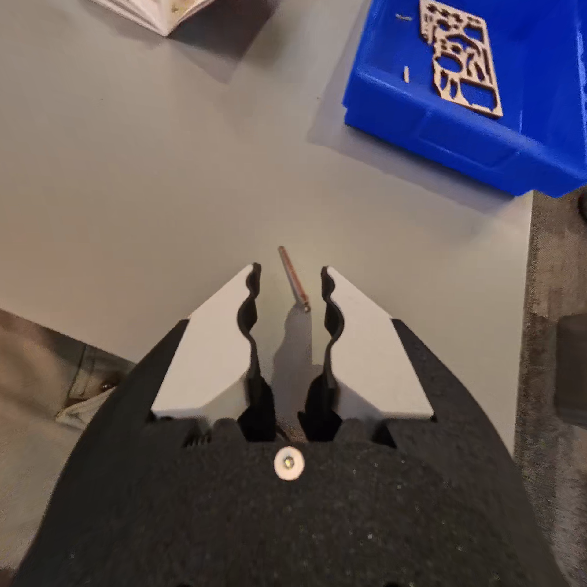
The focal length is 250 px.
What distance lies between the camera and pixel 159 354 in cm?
7.9

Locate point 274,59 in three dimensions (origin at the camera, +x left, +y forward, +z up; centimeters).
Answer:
(1.8, 23.5, 22.3)

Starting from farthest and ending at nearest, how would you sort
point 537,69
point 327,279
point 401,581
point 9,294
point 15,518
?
1. point 537,69
2. point 15,518
3. point 9,294
4. point 327,279
5. point 401,581

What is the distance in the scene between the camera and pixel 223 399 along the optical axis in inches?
2.60

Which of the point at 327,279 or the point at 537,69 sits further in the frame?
the point at 537,69

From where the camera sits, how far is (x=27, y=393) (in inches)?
6.75

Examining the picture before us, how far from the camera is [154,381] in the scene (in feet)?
0.231

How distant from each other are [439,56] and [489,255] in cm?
23.1

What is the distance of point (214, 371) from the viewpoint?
7.3cm

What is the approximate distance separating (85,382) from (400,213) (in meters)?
0.296

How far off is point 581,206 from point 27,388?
1.976m

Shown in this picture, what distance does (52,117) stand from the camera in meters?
0.180

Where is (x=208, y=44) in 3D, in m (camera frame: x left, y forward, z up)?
(0.078, 0.225, 0.228)

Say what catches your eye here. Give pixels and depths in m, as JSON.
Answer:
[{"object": "punched wooden sheet", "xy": [460, 57], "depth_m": 0.277}, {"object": "blue bin", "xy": [470, 127], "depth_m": 0.182}, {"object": "thin wooden rod", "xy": [293, 279], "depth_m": 0.175}]

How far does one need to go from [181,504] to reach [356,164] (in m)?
0.245

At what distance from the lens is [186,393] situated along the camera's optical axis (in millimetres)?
67

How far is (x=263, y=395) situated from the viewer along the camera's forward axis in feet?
0.510

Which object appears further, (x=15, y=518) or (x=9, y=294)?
(x=15, y=518)
